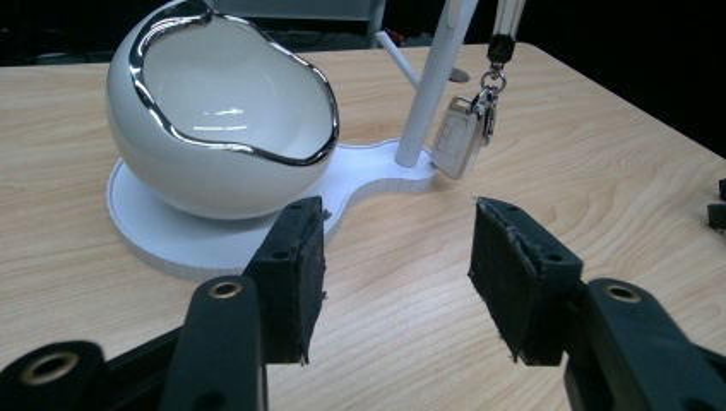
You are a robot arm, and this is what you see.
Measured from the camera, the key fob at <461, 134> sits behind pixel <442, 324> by 0.054 meters.
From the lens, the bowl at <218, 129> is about 0.271 meters away.
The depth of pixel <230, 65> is 0.265 meters.
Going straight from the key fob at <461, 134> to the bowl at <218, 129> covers 0.185 meters.
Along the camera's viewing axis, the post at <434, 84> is 0.276 meters out.
